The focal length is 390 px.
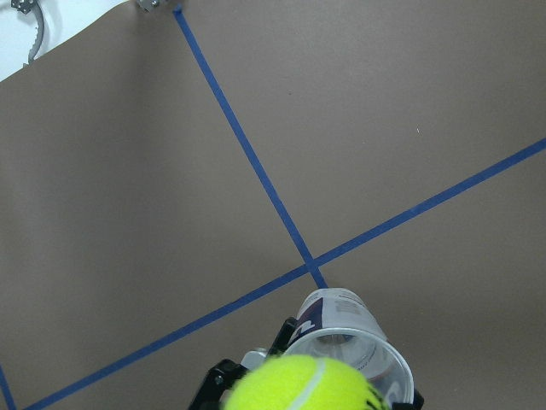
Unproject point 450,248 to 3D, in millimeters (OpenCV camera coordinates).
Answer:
(188, 48, 416)

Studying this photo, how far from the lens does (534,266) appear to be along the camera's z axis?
40.2 cm

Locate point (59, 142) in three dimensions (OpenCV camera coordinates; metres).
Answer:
(-0.272, -0.078, 0.499)

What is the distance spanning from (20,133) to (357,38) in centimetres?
44.0

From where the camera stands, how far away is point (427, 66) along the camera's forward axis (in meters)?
0.44

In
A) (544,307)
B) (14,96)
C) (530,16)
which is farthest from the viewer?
(14,96)

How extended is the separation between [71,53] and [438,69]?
0.45m

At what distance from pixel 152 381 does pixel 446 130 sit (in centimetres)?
43.5

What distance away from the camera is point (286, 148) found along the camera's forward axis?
0.45 metres

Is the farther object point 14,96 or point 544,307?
point 14,96

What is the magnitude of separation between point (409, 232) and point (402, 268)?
0.04 m

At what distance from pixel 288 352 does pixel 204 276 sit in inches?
9.39

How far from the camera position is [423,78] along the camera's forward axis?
0.44 meters

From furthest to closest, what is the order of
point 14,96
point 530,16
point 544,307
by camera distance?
point 14,96
point 530,16
point 544,307

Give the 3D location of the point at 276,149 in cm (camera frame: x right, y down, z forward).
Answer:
(0.4, -6.2, 45.5)

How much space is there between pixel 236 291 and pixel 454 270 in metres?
0.24

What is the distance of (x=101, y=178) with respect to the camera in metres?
0.48

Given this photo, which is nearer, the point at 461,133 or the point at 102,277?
the point at 461,133

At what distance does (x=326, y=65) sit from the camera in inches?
17.90

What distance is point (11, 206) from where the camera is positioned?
502 millimetres

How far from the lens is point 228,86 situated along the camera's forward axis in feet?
1.54

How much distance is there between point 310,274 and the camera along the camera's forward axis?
1.431 ft

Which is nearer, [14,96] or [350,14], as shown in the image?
[350,14]
